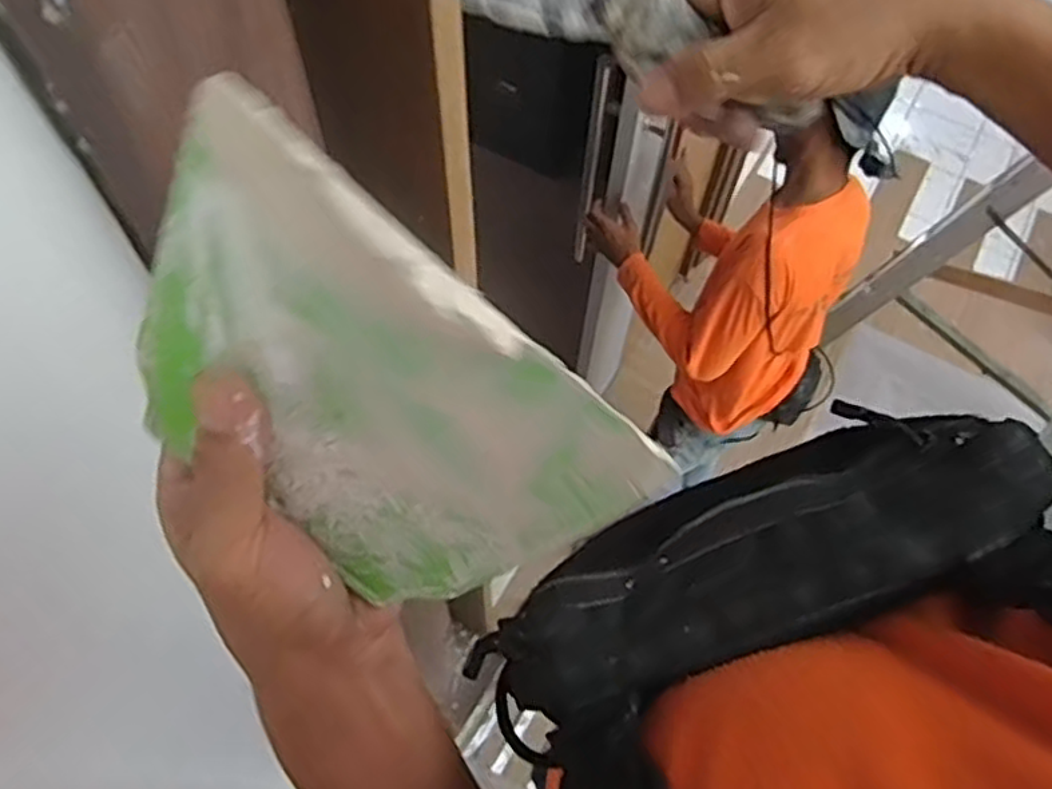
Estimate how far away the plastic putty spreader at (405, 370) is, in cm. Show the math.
Edges: (194, 92), (652, 501)
Real size ≈ 19.7 cm
Size in pixels = sqrt((652 - 194)^2 + (501 - 92)^2) = 614 px
Focal length ≈ 810 px
Depth = focal length * real size / size in pixels = 810 * 19.7 / 614 = 26.0 cm
